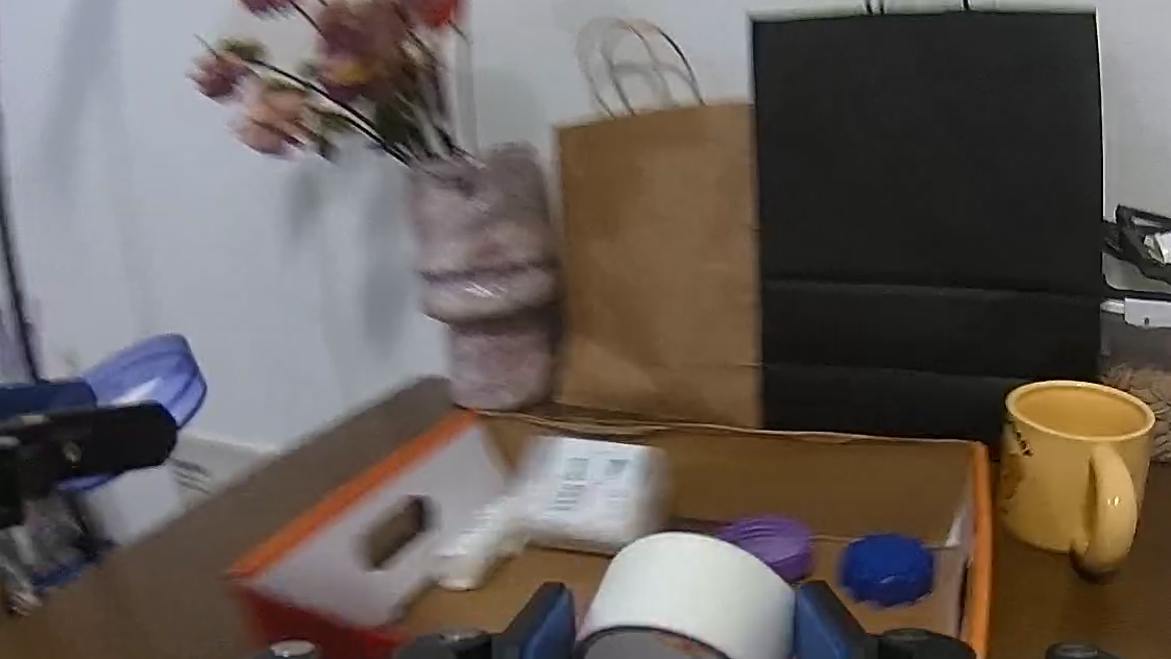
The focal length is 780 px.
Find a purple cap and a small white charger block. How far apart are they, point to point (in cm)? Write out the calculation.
Purple cap: pixel (789, 538), depth ≈ 42.3 cm
Small white charger block: pixel (581, 495), depth ≈ 45.3 cm
Difference across the image ≈ 12.1 cm
Depth difference = 45.3 − 42.3 = 3.0 cm
Distance = √(difference across the image² + depth difference²) = √(12.1² + 3.0²) = 12.5 cm
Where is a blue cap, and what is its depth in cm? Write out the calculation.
Location: (882, 570)
Opposite edges: (838, 570), (933, 570)
Apparent size = 933 − 838 = 95 px
True size ≈ 5.2 cm
Depth = focal length × true size ÷ apparent size = 780 × 5.2 ÷ 95 = 42.7 cm
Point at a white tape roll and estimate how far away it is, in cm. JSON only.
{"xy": [685, 637], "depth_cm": 12.8}
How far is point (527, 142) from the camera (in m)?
0.735
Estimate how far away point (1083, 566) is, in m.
0.391
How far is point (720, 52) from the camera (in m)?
0.630
